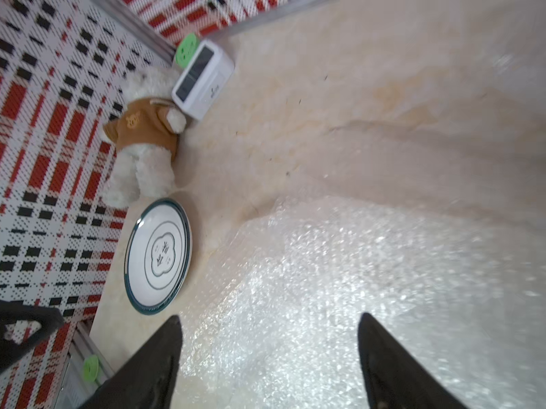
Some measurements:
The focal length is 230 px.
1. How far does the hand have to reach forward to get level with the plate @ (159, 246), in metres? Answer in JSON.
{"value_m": 0.312}
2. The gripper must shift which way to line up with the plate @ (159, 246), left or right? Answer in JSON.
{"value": "left"}
